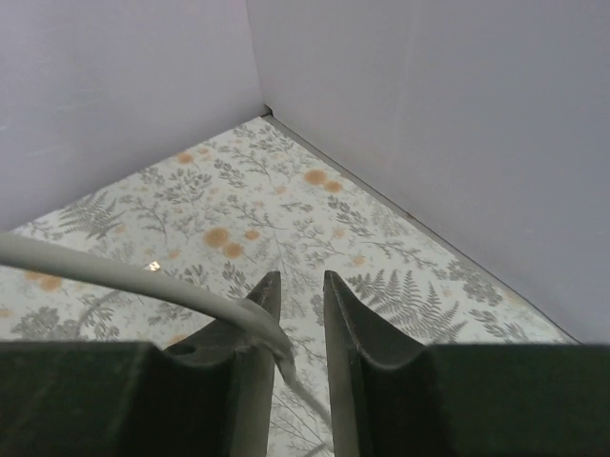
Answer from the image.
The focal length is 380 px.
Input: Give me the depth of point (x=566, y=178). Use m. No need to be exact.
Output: roughly 0.38 m
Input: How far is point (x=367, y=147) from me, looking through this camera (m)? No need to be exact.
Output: roughly 0.62 m
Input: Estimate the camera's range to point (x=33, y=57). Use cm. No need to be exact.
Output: roughly 54 cm
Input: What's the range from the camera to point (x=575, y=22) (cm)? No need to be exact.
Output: roughly 31 cm
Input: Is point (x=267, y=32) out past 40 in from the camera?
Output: no
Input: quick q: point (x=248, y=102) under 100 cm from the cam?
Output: yes
